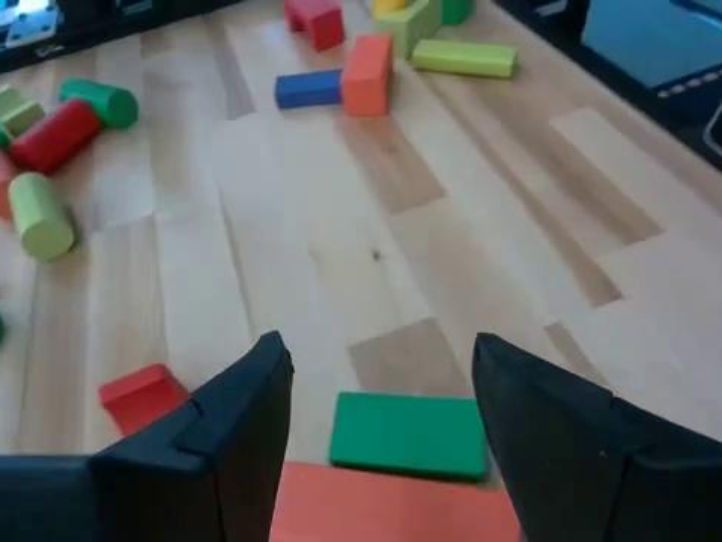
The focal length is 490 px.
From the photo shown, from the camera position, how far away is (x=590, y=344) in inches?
8.81

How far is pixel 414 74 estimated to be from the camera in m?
0.381

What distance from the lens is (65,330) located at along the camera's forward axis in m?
0.262

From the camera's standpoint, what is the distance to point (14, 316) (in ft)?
0.895

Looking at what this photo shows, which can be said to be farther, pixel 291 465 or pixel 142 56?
pixel 142 56

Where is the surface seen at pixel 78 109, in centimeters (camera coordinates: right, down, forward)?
(-21.9, -12.5, 36.5)

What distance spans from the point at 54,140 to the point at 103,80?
0.120 metres

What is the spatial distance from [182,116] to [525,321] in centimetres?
30.6

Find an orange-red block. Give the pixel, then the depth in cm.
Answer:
(394, 505), 17.6 cm

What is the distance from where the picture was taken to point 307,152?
1.103 feet

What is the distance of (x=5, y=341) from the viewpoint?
10.33 inches

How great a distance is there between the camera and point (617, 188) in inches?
11.06

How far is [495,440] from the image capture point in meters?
0.096

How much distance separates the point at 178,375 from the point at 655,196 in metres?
0.271

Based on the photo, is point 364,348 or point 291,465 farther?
point 364,348

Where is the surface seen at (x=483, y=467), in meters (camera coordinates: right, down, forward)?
(0.046, 0.073, 0.183)

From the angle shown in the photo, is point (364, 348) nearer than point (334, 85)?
Yes

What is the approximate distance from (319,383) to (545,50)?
31.3 centimetres
